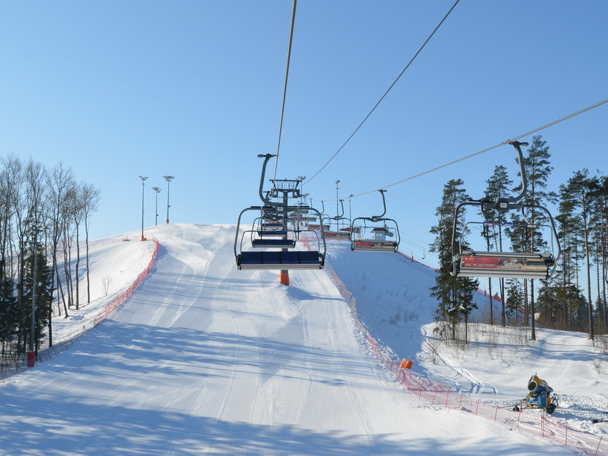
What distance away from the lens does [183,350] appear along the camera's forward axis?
2926cm

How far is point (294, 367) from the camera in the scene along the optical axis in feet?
85.2

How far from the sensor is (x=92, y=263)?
2850 inches

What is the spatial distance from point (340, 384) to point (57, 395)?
11985 mm

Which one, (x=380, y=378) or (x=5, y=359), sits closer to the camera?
(x=380, y=378)

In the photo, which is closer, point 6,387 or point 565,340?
point 6,387

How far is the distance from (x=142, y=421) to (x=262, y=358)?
10339 mm

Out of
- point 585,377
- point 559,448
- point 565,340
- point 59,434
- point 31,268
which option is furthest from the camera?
point 31,268

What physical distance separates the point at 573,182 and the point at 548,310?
27754 mm

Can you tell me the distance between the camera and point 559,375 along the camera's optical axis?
1098 inches

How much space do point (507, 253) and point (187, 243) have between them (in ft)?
199

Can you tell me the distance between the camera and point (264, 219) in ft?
51.4

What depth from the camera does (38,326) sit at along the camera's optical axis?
36122 millimetres

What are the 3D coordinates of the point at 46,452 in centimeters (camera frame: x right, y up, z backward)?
(-739, -650, -1467)

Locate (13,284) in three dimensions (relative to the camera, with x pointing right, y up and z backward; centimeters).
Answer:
(-2115, -424, -3841)

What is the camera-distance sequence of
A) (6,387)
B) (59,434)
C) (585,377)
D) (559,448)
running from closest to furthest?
(559,448) → (59,434) → (6,387) → (585,377)

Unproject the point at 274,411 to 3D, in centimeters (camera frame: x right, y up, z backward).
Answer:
(-112, -707, -1911)

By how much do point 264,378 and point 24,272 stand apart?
2704cm

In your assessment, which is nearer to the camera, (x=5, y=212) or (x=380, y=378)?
(x=380, y=378)

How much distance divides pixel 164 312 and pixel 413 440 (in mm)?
26239

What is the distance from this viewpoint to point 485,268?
11124 millimetres

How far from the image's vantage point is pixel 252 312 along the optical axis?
38.3 m

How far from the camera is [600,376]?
26.9 metres
